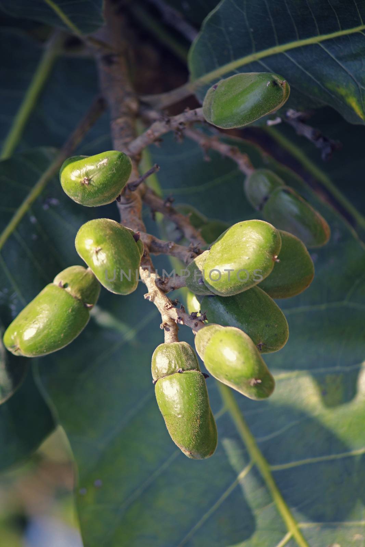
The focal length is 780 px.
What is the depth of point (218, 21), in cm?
26.8
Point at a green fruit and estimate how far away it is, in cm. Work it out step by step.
Pixel: (184, 400)
Endpoints: (167, 344), (200, 459)
Size in pixels = √((200 − 167)² + (459 − 344)²) = 120 px
True size ≈ 3.1 cm
Depth = focal length × true size / size in pixels = 780 × 3.1 / 120 = 20.1 cm
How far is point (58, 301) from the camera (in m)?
0.217
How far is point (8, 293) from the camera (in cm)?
28.2
